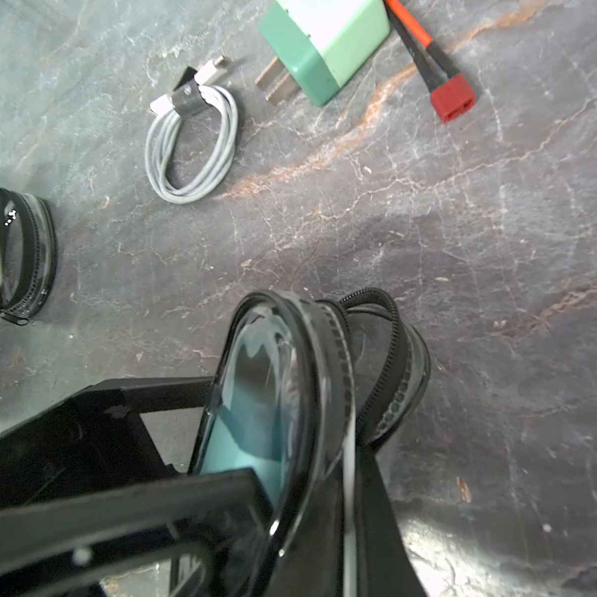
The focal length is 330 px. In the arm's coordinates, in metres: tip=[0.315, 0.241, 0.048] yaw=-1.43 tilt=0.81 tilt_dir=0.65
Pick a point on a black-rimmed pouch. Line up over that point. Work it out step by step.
Black-rimmed pouch: at (26, 259)
Where the gripper would land: (386, 453)
Offset right in the image ≈ -0.260 m
Offset up in the image ≈ 0.099 m
Image right, in the arm's axes = (cos(yaw), sin(yaw)) = (cos(-1.43), sin(-1.43)) = (0.140, -0.990)
Image up, in the arm's axes = (-sin(yaw), cos(yaw)) = (0.990, 0.140)
Move = offset right × image right + offset up × image up = -0.260 × (0.140, -0.990) + 0.099 × (0.990, 0.140) = (0.062, 0.271) m
Goal = tip + move = (0.315, 0.241) + (0.062, 0.271) = (0.377, 0.512) m
Length of the move = √(0.062² + 0.271²) = 0.278 m
Lined up already (within 0.02 m)? 0.278 ≥ 0.02, so no
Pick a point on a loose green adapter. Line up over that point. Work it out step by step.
Loose green adapter: at (326, 42)
Where the gripper would land: (386, 453)
Offset right in the image ≈ -0.010 m
Offset up in the image ≈ 0.151 m
Image right, in the arm's axes = (cos(yaw), sin(yaw)) = (cos(-1.43), sin(-1.43)) = (0.140, -0.990)
Image up, in the arm's axes = (-sin(yaw), cos(yaw)) = (0.990, 0.140)
Move = offset right × image right + offset up × image up = -0.010 × (0.140, -0.990) + 0.151 × (0.990, 0.140) = (0.148, 0.031) m
Goal = tip + move = (0.315, 0.241) + (0.148, 0.031) = (0.463, 0.272) m
Length of the move = √(0.148² + 0.031²) = 0.151 m
Lined up already (within 0.02 m)? 0.151 ≥ 0.02, so no
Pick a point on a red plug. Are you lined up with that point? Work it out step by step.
Red plug: at (453, 98)
Where the gripper would land: (386, 453)
Offset right in the image ≈ 0.036 m
Offset up in the image ≈ 0.122 m
Image right, in the arm's axes = (cos(yaw), sin(yaw)) = (cos(-1.43), sin(-1.43)) = (0.140, -0.990)
Image up, in the arm's axes = (-sin(yaw), cos(yaw)) = (0.990, 0.140)
Move = offset right × image right + offset up × image up = 0.036 × (0.140, -0.990) + 0.122 × (0.990, 0.140) = (0.126, -0.019) m
Goal = tip + move = (0.315, 0.241) + (0.126, -0.019) = (0.441, 0.222) m
Length of the move = √(0.126² + (-0.019)²) = 0.127 m
Lined up (within 0.02 m)? 0.127 ≥ 0.02, so no
